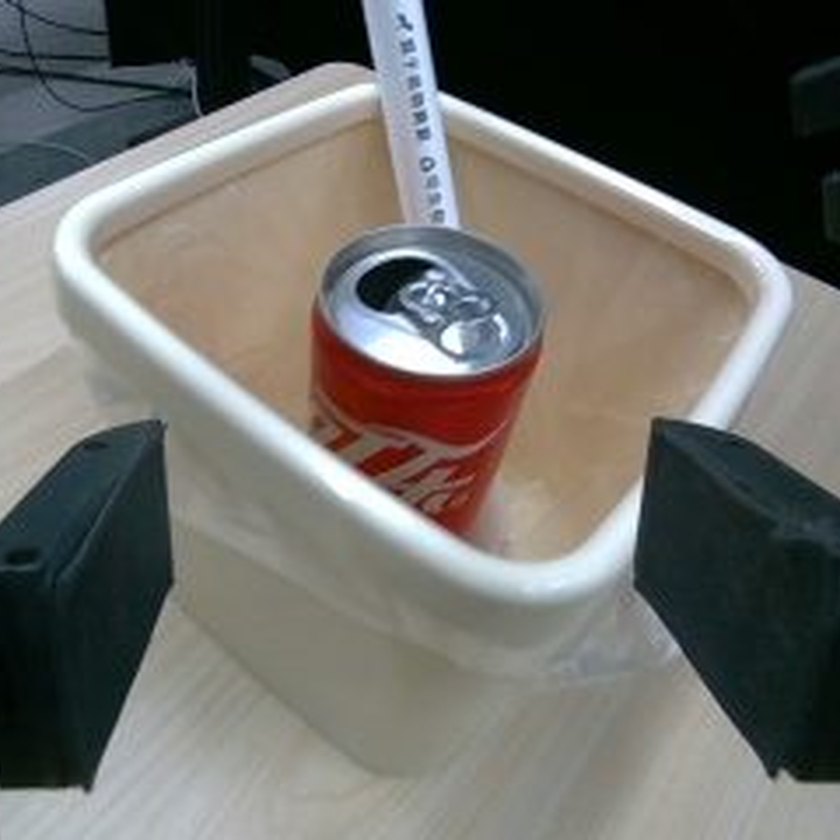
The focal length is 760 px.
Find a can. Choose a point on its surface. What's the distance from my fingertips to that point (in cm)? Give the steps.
Where the fingertips would meet: at (414, 470), depth ≈ 11.4 cm
Can: at (428, 306), depth ≈ 17.9 cm
Ahead = object depth − fingertip depth = 17.9 − 11.4 = 6.5 cm
Right of the fingertips ≈ 0.9 cm
Down from the fingertips ≈ -3.4 cm
Distance = √(ahead² + right² + down²) = √(6.5² + 0.9² + (-3.4)²) = 7.4 cm
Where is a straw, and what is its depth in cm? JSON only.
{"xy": [414, 141], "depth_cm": 25.1}
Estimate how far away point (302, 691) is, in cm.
24.6
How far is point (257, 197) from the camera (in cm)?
24.3
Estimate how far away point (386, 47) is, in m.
0.25
